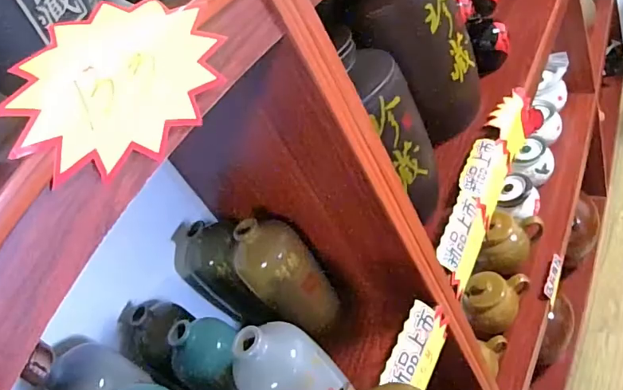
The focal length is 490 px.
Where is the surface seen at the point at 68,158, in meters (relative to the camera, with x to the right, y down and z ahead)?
(-0.135, -0.025, 0.248)

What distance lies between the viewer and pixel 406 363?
533 millimetres

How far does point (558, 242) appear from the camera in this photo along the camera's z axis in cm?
114.7

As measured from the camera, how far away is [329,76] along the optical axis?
418mm

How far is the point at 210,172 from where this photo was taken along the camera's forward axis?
62.6 cm

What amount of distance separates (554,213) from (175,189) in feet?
3.396

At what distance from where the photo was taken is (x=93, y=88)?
0.256m

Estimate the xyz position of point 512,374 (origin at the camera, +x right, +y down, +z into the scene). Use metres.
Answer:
(0.437, 0.390, 0.959)

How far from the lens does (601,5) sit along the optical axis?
1.977 metres

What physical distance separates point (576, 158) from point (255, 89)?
1.265 metres

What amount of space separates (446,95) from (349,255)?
32.5 cm

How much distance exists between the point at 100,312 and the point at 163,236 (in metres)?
0.133

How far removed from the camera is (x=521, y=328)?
1.022 meters

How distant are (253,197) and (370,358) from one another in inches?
9.86

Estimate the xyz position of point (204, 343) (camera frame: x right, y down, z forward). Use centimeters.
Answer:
(-11.6, 15.0, 49.2)

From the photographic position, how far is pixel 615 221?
1.731 meters

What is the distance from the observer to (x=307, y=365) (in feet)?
1.439
